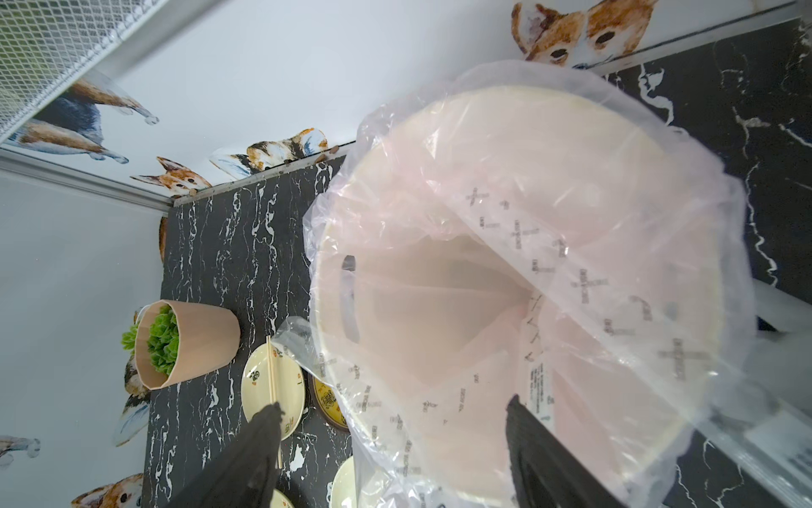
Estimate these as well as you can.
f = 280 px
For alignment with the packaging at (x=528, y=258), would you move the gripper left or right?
right
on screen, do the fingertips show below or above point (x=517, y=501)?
above
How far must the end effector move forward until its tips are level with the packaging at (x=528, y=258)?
7.4 centimeters
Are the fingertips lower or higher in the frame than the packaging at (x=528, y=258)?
lower
